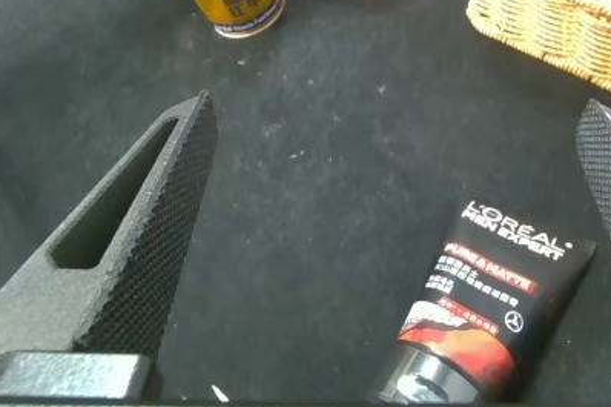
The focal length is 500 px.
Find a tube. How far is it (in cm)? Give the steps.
Location: (507, 272)
Edges: (425, 290), (534, 345)
Apparent size = sqrt((534 - 425)^2 + (345 - 290)^2) = 122 px
Real size ≈ 5.5 cm
Distance = focal length * real size / apparent size = 500 * 5.5 / 122 = 22.5 cm
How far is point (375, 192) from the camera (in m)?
0.309
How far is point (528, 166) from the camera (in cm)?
29.4
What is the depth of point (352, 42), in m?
0.375
